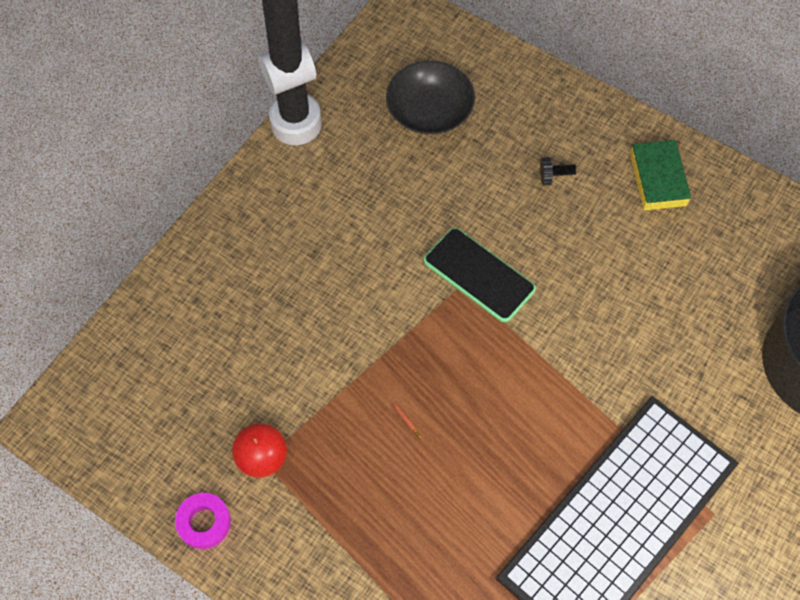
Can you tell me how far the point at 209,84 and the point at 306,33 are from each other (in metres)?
0.24

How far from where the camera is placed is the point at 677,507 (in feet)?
4.16

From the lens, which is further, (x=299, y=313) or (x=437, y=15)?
(x=437, y=15)

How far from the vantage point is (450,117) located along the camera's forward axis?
1.53m

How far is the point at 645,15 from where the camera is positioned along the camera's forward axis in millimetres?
2388

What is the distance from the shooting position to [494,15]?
2.39 m

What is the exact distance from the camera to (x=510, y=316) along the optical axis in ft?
4.55

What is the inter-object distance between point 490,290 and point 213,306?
36.3 cm

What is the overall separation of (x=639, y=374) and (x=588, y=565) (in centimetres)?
25.9

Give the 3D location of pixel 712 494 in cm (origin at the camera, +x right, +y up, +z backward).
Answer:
(37.1, -23.1, -127.9)

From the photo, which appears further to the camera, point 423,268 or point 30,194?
point 30,194

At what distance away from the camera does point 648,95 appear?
2.29m

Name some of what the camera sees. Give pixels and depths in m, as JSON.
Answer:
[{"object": "bolt", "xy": [554, 170], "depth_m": 1.465}]

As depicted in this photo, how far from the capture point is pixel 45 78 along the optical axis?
7.632 ft

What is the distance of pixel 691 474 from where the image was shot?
1286 mm

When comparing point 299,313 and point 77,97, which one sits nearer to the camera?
point 299,313

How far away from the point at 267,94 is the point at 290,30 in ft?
3.34

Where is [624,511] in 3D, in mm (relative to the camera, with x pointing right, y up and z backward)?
(265, -250, -1271)
